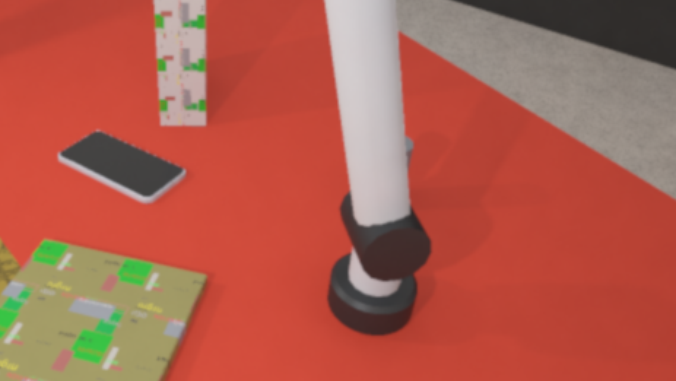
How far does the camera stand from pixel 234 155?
763 millimetres

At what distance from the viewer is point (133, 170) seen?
2.316 ft

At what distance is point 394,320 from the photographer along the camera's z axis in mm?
568

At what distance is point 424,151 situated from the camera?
2.670ft

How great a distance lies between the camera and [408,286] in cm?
58.0

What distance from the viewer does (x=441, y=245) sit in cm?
68.1

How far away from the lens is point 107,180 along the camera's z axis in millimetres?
688

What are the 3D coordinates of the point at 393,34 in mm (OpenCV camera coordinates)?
(35, -100, 421)

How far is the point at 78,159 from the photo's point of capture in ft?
2.326

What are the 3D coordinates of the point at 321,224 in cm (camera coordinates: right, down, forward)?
(-1.7, 3.4, 68.5)

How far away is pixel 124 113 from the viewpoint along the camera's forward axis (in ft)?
2.657

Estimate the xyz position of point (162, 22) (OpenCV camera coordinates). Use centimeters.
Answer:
(-19.7, -19.0, 71.1)
